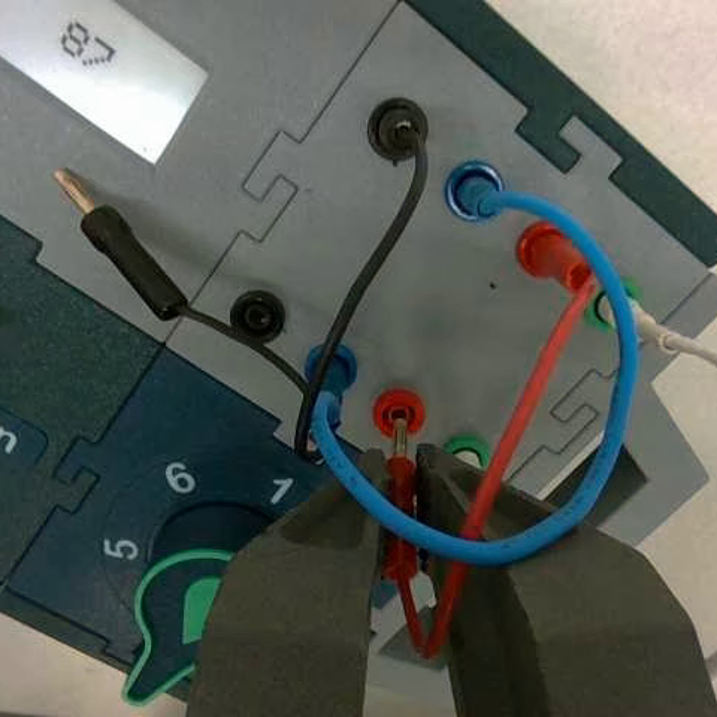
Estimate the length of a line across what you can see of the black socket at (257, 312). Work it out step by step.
True size ≈ 1.3 cm
Edges: (234, 301), (282, 325)
Size in the image = √((282 − 234)² + (325 − 301)²) = 54 px
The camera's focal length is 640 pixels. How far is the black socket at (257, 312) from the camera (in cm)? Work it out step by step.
Depth = focal length × true size ÷ size in the image = 640 × 1.3 ÷ 54 = 15.4 cm
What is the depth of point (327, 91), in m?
0.14
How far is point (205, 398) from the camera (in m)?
0.17
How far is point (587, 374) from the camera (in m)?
0.17
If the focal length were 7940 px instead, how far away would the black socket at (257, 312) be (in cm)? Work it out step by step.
Depth = focal length × true size ÷ size in the image = 7940 × 1.3 ÷ 54 = 191.1 cm
